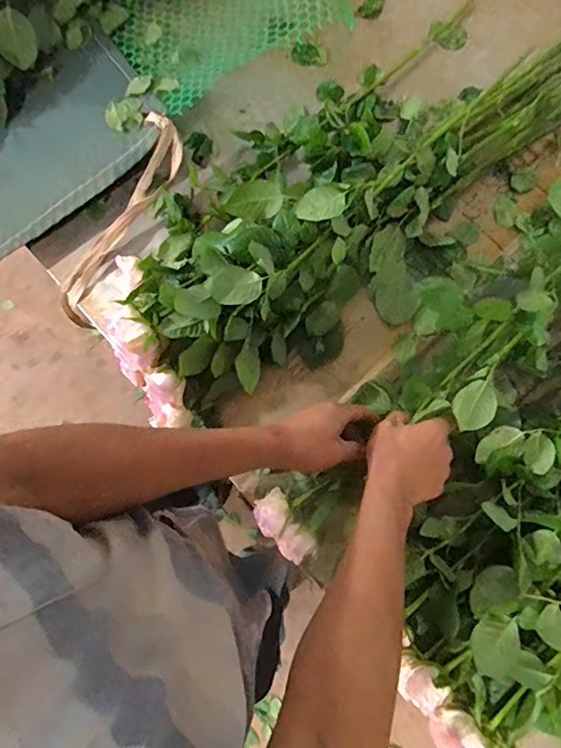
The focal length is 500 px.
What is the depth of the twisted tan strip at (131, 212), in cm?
69.7
